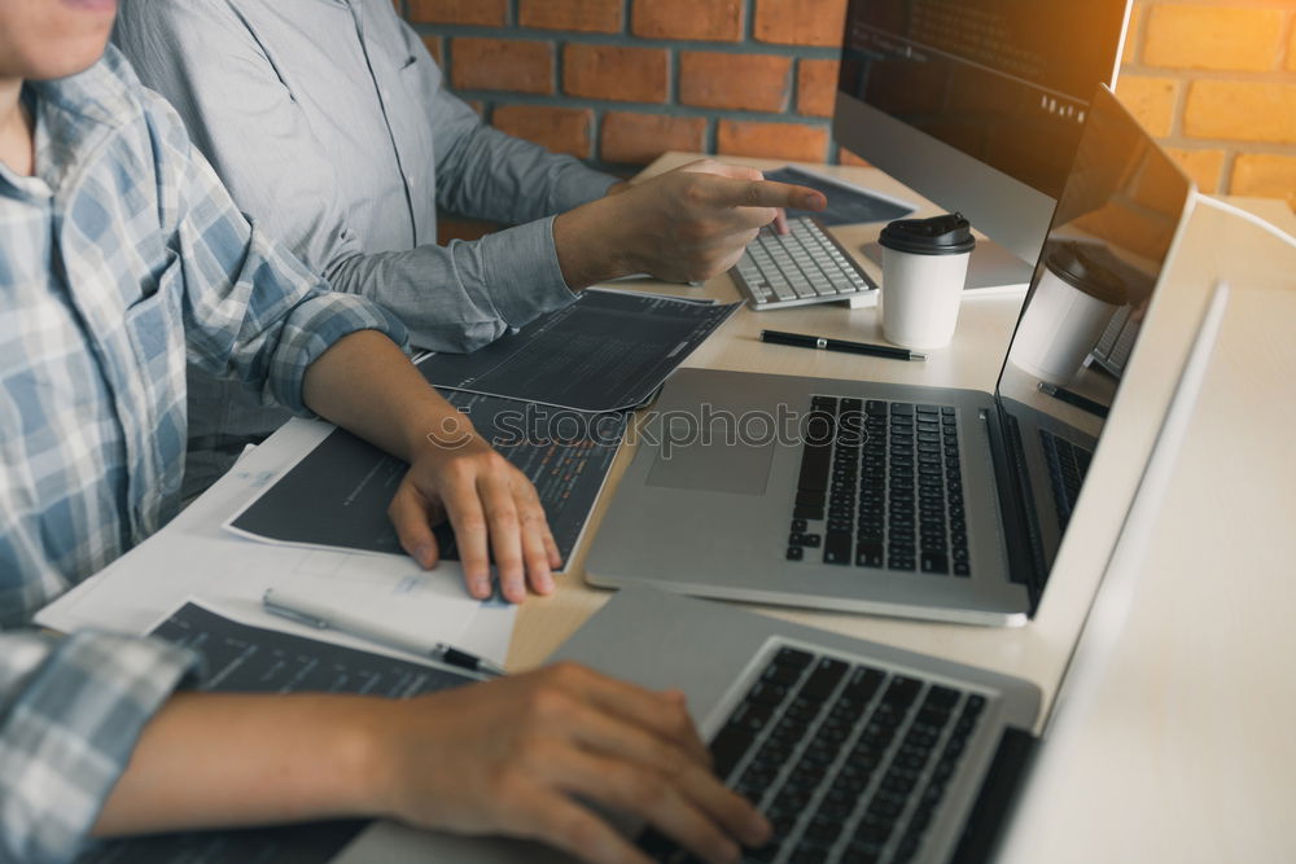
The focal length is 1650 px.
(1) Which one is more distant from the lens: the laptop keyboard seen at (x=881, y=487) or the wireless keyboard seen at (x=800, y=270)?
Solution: The wireless keyboard.
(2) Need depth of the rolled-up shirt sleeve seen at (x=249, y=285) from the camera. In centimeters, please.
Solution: Roughly 112.1 centimeters.
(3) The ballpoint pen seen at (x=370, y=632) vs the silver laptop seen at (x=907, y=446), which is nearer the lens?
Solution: The ballpoint pen.
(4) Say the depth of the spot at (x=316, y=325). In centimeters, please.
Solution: Roughly 113.2 centimeters.
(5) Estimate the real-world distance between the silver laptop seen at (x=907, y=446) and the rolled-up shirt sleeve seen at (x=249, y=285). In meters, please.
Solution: Roughly 0.455 meters.
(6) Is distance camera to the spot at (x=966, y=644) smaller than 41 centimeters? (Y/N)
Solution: N.
